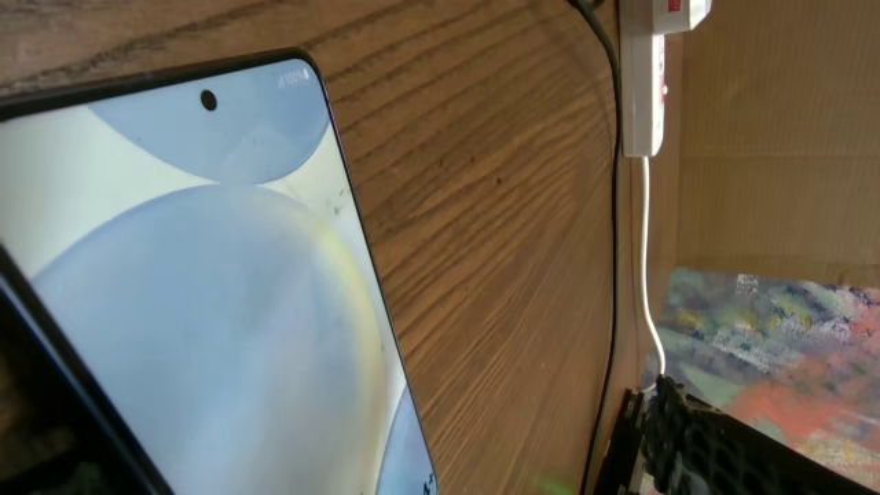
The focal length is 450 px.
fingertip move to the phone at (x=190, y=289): Left: 4.8 cm, up: 2.7 cm, forward: 0.3 cm.
